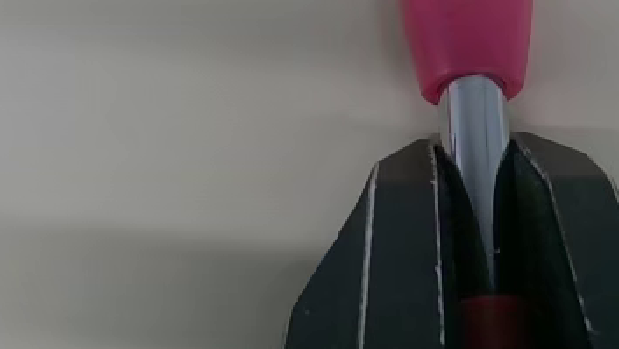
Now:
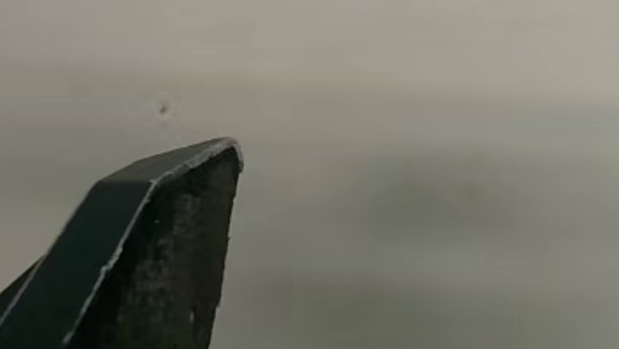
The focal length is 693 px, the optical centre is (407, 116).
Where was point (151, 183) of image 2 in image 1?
on the gripper
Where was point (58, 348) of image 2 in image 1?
on the gripper
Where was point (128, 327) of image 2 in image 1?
on the gripper
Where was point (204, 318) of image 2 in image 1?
on the gripper
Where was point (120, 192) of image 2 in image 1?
on the gripper
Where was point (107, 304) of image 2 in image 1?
on the gripper
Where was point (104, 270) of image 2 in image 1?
on the gripper
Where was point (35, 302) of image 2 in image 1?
on the gripper
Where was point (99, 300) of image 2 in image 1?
on the gripper
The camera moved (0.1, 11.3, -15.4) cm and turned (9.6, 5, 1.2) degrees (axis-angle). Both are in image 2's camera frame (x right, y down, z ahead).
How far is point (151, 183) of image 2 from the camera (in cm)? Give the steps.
In image 1: it moves with the camera, so can't triangulate
Depth by eye: about 7.1 cm
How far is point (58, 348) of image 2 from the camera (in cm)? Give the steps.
In image 1: it moves with the camera, so can't triangulate
Depth by eye: about 5.5 cm
